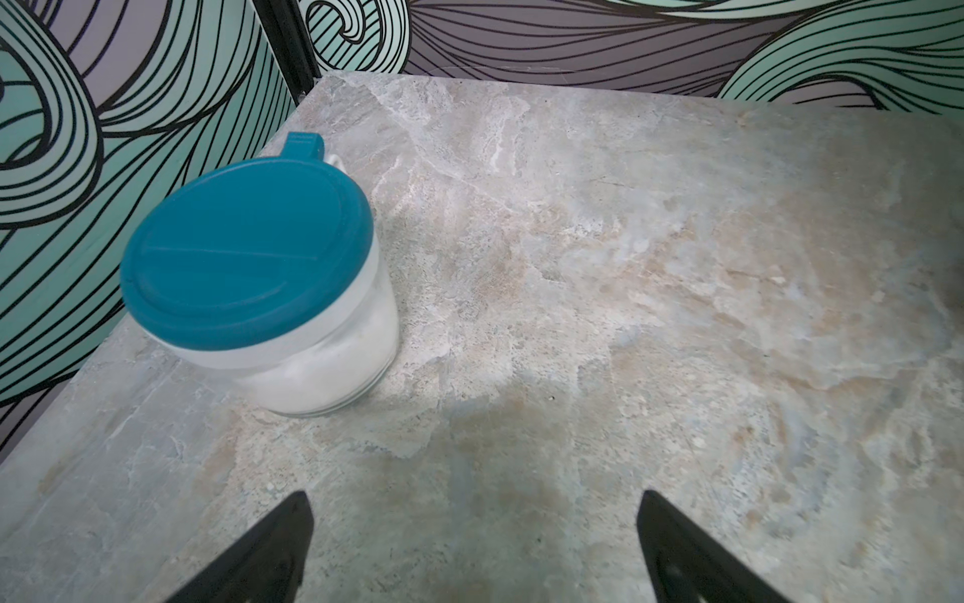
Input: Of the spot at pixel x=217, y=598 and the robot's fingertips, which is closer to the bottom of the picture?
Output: the spot at pixel x=217, y=598
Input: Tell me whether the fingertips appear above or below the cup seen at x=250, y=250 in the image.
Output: below
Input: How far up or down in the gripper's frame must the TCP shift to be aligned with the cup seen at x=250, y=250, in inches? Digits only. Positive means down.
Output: -2.1
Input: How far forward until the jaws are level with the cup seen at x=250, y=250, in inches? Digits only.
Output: 2.1
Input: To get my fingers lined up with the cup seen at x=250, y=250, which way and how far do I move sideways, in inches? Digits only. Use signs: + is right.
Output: -3.0
